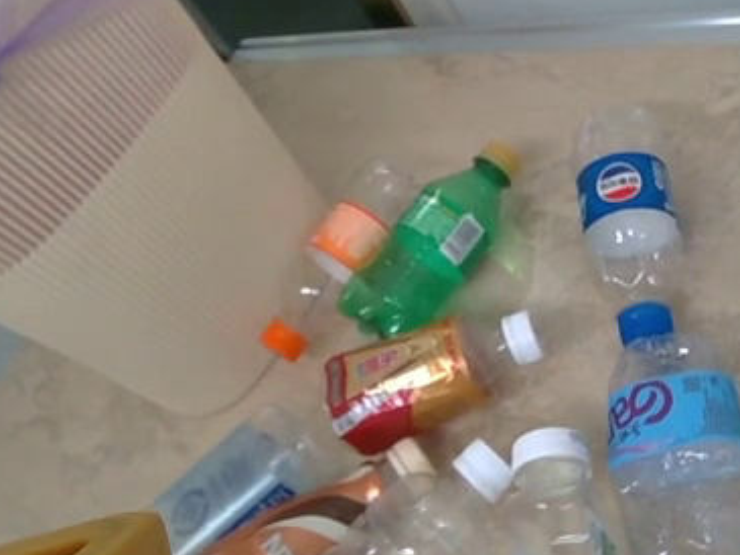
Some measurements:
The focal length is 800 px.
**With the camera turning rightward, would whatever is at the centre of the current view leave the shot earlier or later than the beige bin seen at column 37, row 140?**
Later

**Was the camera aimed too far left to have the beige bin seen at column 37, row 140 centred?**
No

